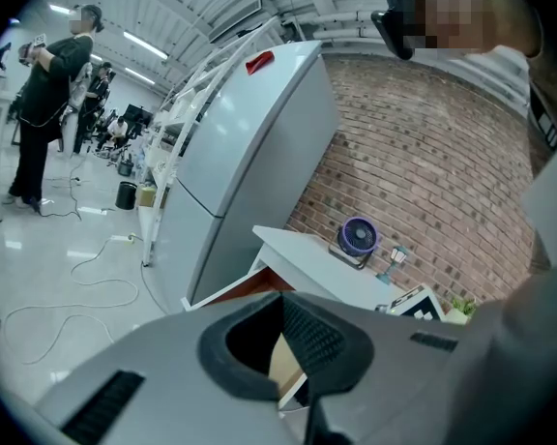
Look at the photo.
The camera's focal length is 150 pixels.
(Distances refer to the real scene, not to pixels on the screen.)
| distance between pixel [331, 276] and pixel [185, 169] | 0.778 m |
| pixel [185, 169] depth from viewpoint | 0.637 m |
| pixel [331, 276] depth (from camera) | 0.336 m |
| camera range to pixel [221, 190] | 0.476 m |
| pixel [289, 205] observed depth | 0.845 m |
